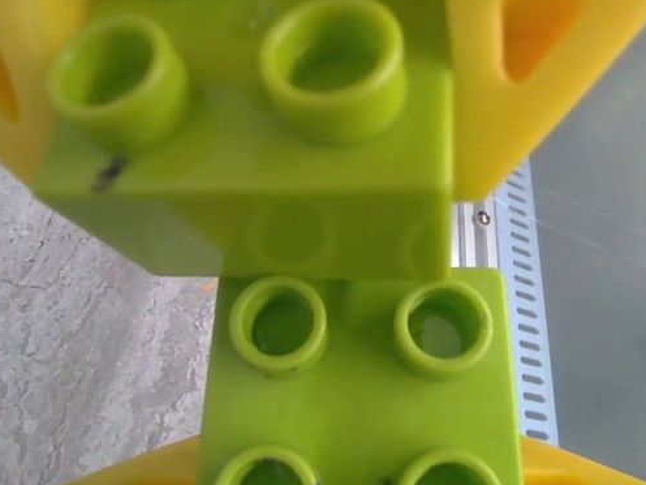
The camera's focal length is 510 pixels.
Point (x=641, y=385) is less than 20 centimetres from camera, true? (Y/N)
N
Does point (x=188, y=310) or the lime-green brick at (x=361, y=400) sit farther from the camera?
Between the lime-green brick at (x=361, y=400) and point (x=188, y=310), the one that lies farther from the camera is point (x=188, y=310).
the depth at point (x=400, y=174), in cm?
The camera is separated from point (x=400, y=174) by 3.4 centimetres.
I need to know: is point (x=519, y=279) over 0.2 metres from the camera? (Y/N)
Y
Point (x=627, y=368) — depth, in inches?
From where the picture was taken, point (x=627, y=368) is about 13.8 inches away.
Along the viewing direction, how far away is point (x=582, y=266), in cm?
The distance from the camera to point (x=582, y=266) is 37.1 centimetres.
